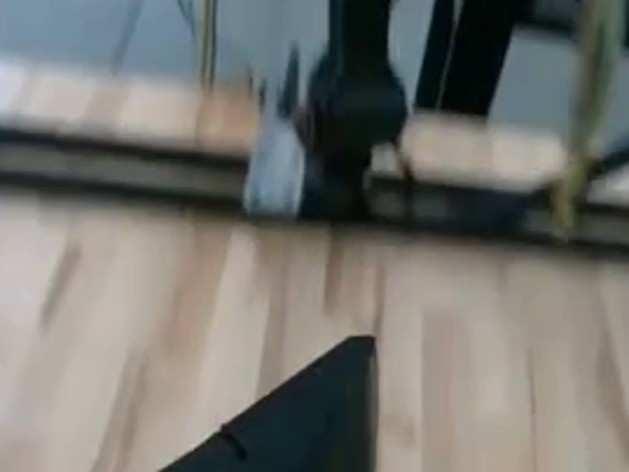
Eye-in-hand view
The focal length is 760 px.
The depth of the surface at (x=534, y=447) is 58.1 centimetres.
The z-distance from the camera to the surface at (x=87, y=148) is 75.3 centimetres.
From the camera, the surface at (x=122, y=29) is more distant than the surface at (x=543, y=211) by 163.6 centimetres.
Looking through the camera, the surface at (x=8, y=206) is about 71.6 centimetres away.
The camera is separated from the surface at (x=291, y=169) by 72.5 centimetres.
